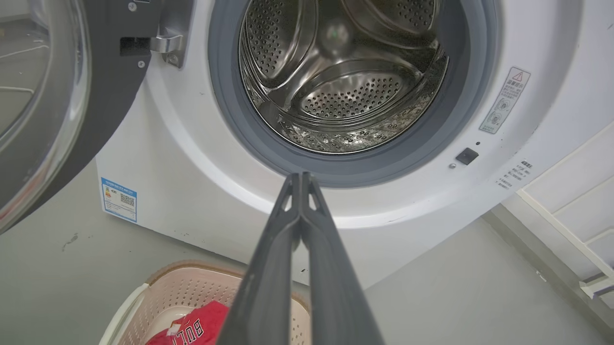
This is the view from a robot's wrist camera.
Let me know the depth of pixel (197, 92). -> 32 cm
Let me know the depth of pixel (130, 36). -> 22 cm
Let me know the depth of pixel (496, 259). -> 113 cm
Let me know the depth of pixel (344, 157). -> 43 cm
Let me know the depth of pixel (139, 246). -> 50 cm
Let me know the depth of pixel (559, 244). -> 163 cm
